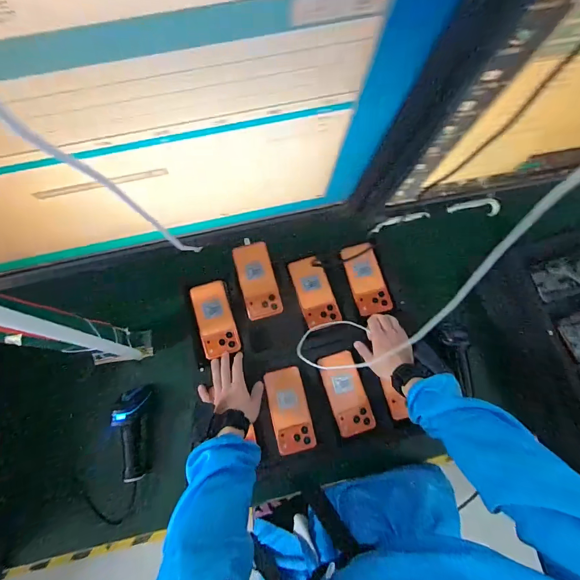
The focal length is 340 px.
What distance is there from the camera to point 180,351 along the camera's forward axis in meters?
0.77

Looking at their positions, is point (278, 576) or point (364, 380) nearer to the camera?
point (278, 576)

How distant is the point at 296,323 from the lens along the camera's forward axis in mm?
750

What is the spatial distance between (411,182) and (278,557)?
0.63m

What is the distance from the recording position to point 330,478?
0.66m

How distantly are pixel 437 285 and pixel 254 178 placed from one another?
1.594 feet

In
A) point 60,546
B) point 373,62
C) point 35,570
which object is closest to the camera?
point 373,62

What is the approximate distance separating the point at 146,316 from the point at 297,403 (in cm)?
37.3

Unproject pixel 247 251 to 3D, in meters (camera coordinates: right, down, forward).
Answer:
(-0.093, -0.084, 0.749)

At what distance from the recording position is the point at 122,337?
68.4cm

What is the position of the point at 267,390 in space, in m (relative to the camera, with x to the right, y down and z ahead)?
(-0.047, 0.207, 0.702)

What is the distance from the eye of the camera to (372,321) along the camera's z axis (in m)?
0.70

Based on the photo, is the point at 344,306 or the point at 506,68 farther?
the point at 344,306

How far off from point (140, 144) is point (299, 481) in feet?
2.19

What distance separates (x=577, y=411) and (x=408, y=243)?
16.99 inches

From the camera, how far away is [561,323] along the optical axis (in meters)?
0.64

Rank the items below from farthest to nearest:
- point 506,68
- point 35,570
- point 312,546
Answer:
point 35,570 > point 312,546 > point 506,68

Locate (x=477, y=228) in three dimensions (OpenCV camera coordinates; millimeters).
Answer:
(335, -111, 608)

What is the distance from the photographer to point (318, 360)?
72.7 cm

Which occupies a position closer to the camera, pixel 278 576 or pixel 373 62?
pixel 373 62

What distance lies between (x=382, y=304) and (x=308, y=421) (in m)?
0.30

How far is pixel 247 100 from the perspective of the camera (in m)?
0.16

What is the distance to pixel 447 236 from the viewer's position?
0.66m
